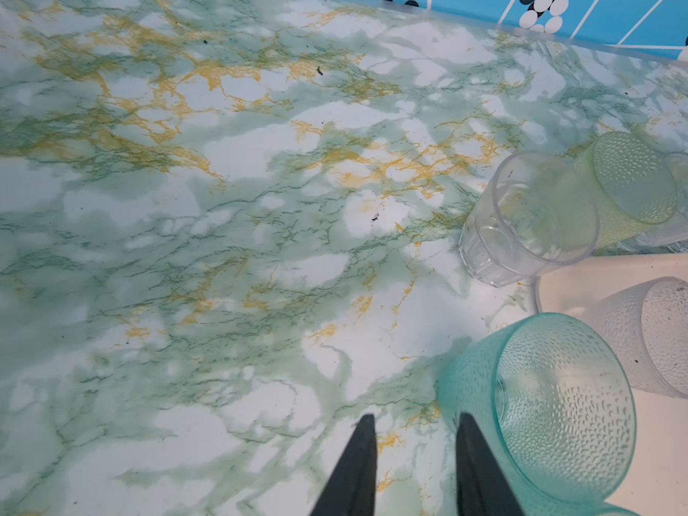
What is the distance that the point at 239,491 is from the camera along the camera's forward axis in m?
0.24

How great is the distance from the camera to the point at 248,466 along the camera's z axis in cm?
24.2

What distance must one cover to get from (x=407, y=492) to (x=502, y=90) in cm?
37.9

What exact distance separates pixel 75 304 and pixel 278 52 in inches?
10.05

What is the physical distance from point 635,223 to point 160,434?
0.34m

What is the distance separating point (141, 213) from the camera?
0.29 metres

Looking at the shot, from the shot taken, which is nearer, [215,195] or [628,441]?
[628,441]

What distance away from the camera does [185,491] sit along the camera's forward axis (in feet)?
0.78

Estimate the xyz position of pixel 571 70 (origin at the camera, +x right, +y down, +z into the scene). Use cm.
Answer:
(29.3, -22.8, 38.2)

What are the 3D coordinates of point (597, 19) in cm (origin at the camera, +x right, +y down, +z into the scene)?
(36.0, -32.1, 41.1)

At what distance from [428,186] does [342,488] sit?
10.93 inches

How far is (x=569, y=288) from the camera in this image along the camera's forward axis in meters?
0.29

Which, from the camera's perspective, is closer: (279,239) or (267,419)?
(267,419)

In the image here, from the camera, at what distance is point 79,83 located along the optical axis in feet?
1.04

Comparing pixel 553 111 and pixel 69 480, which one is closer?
pixel 69 480

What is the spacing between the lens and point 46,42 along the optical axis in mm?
326

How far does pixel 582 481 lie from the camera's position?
0.15 metres

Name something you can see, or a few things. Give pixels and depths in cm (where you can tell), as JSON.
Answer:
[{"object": "marbled table", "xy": [169, 268], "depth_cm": 27.7}, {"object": "teal glass", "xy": [556, 406]}]
